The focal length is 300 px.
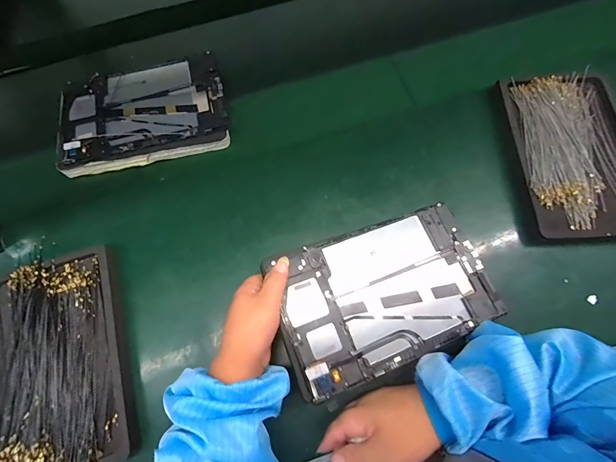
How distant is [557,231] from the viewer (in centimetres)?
38.9

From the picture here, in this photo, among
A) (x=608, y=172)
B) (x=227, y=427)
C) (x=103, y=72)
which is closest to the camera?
(x=227, y=427)

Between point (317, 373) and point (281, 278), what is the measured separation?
10.1cm

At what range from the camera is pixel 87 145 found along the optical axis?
435mm

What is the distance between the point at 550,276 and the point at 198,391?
42.4 cm

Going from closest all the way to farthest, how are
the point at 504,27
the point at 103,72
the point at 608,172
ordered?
the point at 608,172
the point at 504,27
the point at 103,72

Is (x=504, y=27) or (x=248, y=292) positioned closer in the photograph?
(x=248, y=292)

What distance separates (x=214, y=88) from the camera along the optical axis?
1.503ft

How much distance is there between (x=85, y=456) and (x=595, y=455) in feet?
1.464

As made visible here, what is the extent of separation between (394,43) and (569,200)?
51.2 cm

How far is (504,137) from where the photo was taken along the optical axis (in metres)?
0.426

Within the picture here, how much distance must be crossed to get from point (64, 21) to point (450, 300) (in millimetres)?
1002

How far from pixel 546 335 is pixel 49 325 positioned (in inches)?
21.21

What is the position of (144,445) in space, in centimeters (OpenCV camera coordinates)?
(-18.1, 23.7, 33.2)

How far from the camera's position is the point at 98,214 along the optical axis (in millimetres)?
416

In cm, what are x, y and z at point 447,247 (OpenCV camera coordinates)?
(16.7, 2.0, 36.6)

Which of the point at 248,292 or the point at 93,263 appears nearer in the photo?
the point at 248,292

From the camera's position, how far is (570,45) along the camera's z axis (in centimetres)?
57.1

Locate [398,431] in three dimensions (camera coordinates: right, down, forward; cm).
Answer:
(8.1, 17.8, 27.1)

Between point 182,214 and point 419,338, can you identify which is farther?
point 182,214

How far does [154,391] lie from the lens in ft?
1.161

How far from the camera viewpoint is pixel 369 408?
29.1 cm

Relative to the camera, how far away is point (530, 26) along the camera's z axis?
0.569 m
